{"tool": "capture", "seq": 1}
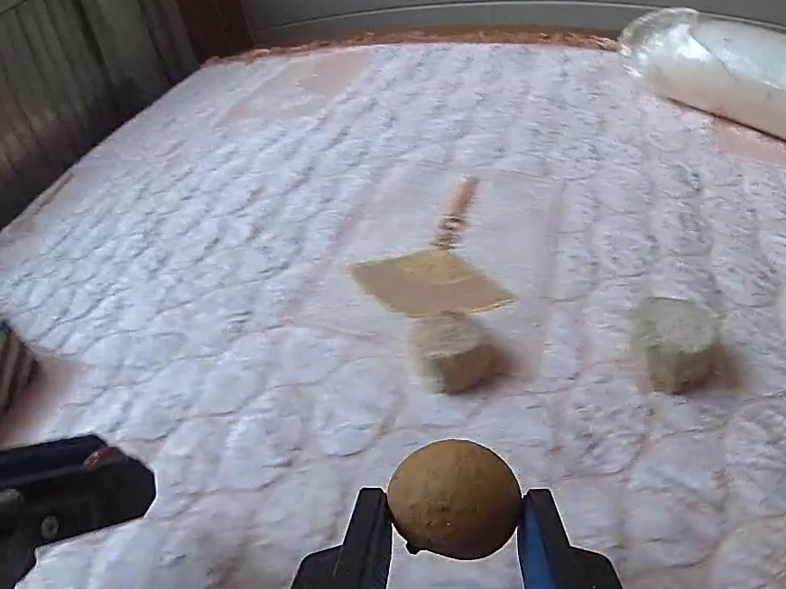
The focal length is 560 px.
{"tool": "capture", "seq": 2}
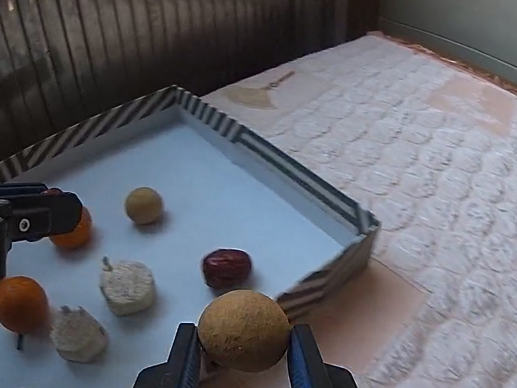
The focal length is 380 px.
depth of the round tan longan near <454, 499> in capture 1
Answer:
It's roughly 0.111m from the lens.
